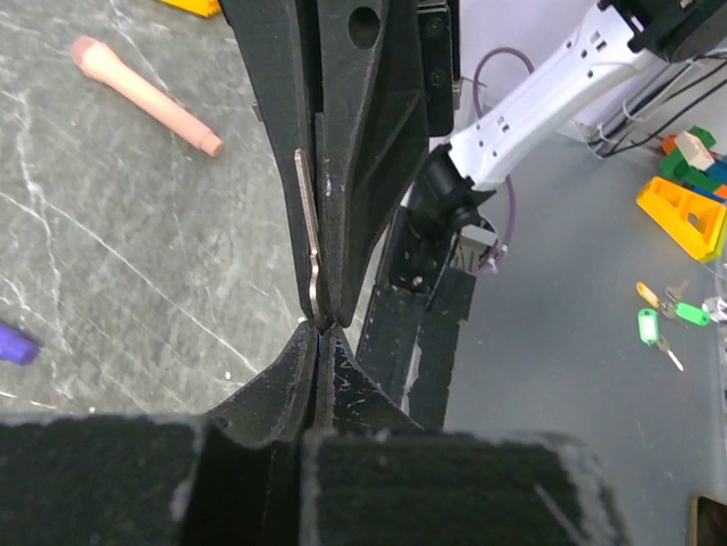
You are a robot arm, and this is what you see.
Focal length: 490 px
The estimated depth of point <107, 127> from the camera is 63 centimetres.
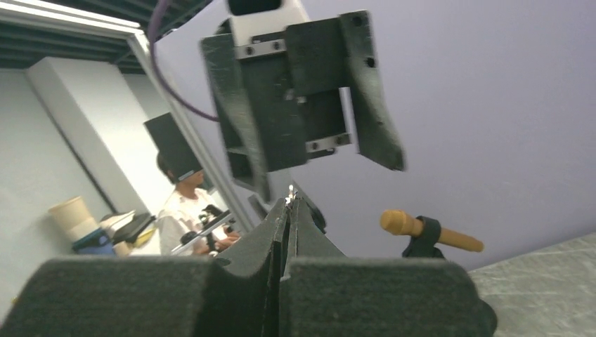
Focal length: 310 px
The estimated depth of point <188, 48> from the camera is 76 centimetres.
